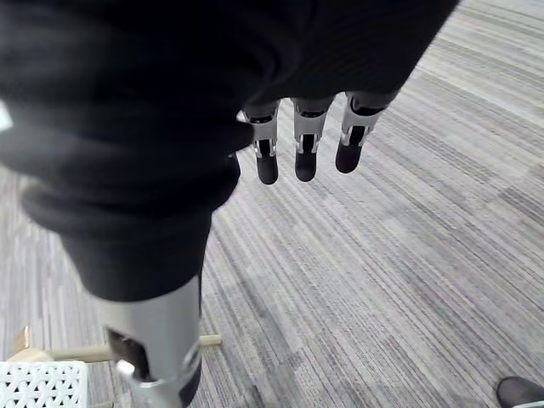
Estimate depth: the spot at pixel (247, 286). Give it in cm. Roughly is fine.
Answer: ~68 centimetres.
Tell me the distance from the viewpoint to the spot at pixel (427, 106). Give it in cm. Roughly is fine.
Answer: ~69 centimetres.
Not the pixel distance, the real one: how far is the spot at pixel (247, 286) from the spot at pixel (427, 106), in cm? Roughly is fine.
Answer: ~65 centimetres.
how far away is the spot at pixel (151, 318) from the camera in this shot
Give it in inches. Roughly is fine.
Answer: ~3 inches.
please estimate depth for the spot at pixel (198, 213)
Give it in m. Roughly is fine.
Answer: ~0.06 metres.
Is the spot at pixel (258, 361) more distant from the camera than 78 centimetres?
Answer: Nope.
